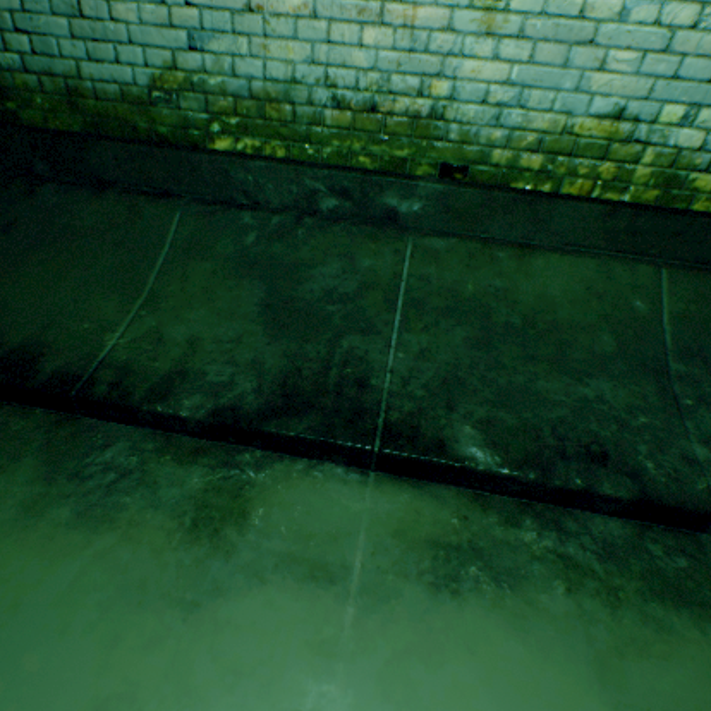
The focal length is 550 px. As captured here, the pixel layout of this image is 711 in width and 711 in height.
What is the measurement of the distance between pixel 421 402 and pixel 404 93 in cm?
153

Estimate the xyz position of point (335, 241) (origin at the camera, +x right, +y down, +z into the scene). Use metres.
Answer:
(-0.11, -0.59, 2.91)

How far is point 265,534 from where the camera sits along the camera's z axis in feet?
6.13

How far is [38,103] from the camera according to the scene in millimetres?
3006

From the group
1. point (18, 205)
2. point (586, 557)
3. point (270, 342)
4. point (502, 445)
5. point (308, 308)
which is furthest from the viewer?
point (18, 205)

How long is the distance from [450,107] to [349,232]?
0.76m

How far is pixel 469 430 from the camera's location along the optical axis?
2.24m

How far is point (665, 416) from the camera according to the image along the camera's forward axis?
7.90 feet

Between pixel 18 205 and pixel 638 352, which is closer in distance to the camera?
pixel 638 352

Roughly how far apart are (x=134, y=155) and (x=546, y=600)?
9.48 feet

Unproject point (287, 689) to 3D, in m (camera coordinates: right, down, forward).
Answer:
(-0.19, 0.93, 1.47)

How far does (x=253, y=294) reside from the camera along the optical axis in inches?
108

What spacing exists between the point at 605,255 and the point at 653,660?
6.39ft

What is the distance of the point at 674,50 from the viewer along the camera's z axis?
255 cm

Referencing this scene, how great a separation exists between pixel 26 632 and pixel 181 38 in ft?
8.78

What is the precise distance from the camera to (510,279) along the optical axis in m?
2.83

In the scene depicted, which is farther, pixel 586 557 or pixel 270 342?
pixel 270 342

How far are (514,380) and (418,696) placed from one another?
1.40m

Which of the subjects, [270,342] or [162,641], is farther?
[270,342]

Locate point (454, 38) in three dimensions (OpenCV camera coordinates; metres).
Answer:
(0.44, -1.43, 2.61)

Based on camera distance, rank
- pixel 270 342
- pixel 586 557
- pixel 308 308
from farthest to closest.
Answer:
1. pixel 308 308
2. pixel 270 342
3. pixel 586 557

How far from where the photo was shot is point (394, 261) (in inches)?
113

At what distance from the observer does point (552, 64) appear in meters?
2.63
